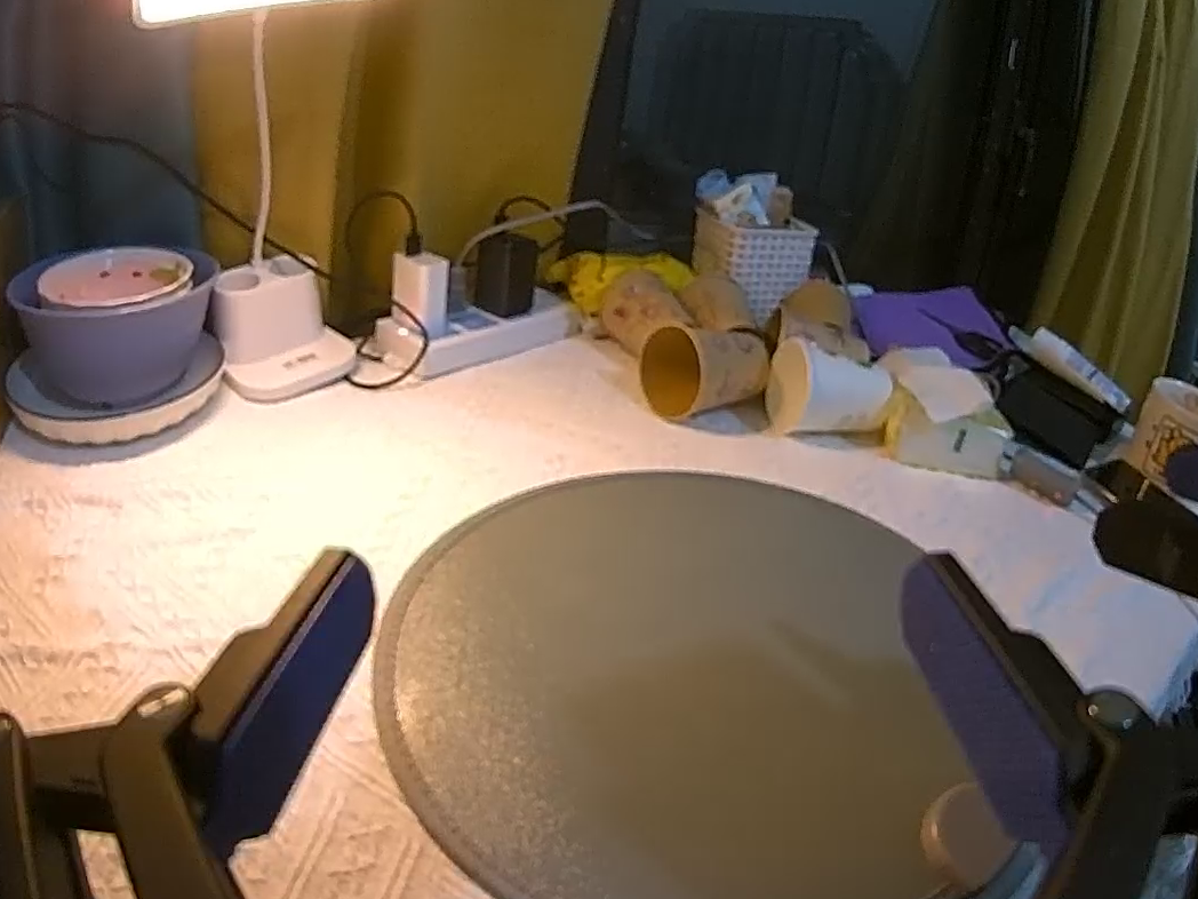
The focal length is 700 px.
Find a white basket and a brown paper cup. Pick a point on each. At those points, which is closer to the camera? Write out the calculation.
White basket: pixel (766, 259), depth ≈ 66.5 cm
Brown paper cup: pixel (691, 372), depth ≈ 54.4 cm
Compare the depths: 54.4 < 66.5
Closer: brown paper cup
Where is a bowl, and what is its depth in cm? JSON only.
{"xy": [106, 357], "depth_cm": 35.1}
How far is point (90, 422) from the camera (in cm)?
33.8
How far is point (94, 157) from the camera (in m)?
0.40
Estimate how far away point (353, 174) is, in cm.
52.9
